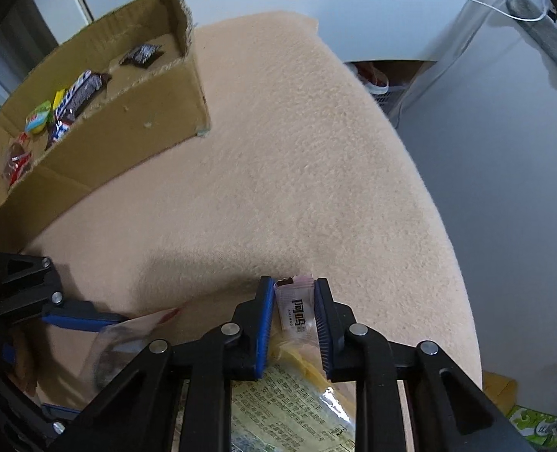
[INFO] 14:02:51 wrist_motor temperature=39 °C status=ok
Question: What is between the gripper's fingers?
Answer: A small whitish packet

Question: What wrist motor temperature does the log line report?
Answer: The log line reports a wrist motor temperature of 39 °C.

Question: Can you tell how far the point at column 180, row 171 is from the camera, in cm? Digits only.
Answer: 14.5

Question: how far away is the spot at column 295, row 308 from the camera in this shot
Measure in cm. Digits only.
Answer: 11.7

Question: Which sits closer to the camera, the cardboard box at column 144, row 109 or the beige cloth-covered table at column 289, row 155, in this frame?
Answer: cardboard box

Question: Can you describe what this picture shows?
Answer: A black gripper with blue parts reaches over a beige surface, with a small whitish packet between its fingers, a larger shiny wrapper below it and an open cardboard box of small items at the upper left.

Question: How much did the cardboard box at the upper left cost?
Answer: I can't tell the box's price from the photo.

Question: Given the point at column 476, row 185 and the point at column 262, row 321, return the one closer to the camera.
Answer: point at column 262, row 321

